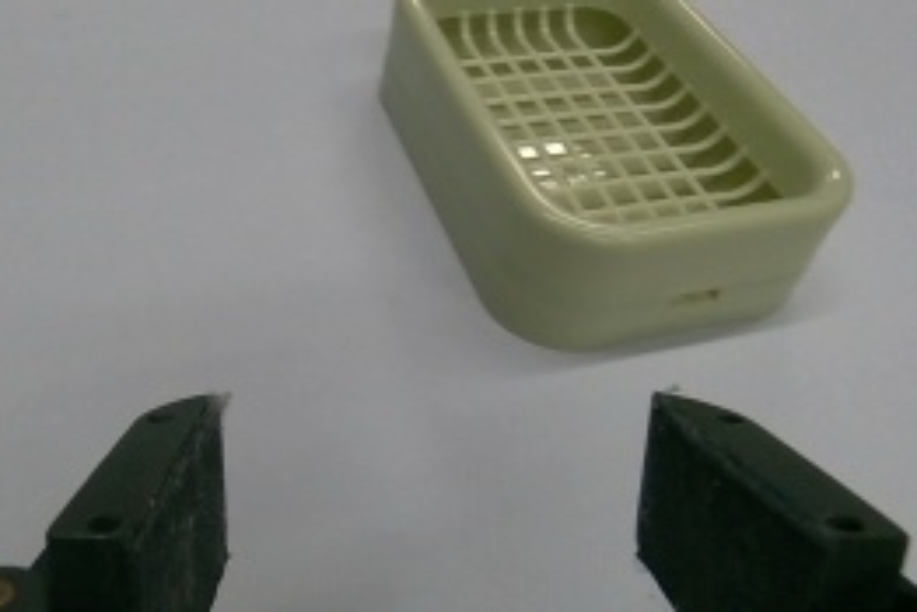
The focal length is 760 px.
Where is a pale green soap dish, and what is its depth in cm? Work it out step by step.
Position in the image: (638, 187)
Opposite edges: (418, 167), (845, 167)
Span in pixels = 845 - 418 = 427 px
Real span ~ 10.3 cm
Distance from the camera = focal length * real span / span in pixels = 760 * 10.3 / 427 = 18.3 cm
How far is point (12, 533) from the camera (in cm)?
14.4
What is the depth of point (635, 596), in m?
0.14
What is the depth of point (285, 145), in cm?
21.9
